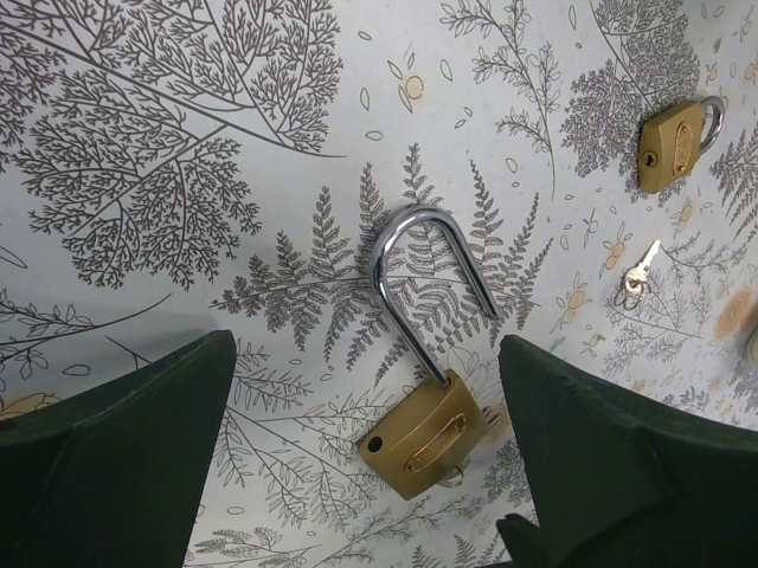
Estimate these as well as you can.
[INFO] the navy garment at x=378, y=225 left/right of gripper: not in view
[INFO] the larger brass padlock at x=421, y=436 side relative to gripper (left/right): right
